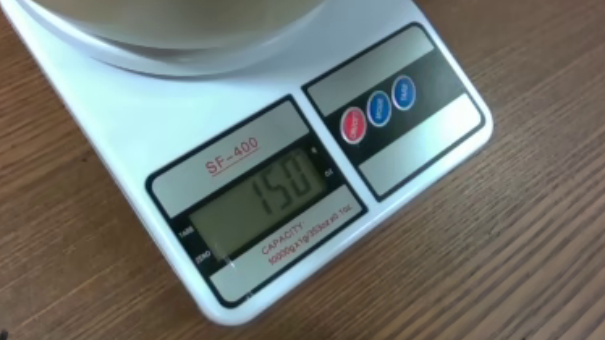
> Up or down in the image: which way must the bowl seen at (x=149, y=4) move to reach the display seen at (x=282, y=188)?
down
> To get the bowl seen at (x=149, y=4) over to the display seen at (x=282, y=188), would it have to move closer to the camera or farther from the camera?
farther
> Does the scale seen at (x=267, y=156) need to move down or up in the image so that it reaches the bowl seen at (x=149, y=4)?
up
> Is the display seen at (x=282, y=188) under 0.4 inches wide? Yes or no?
no
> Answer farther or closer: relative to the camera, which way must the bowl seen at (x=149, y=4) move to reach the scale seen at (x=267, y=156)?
farther
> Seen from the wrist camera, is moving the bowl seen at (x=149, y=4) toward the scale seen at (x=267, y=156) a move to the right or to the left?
right
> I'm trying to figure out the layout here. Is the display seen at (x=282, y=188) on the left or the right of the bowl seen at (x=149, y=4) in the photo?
right
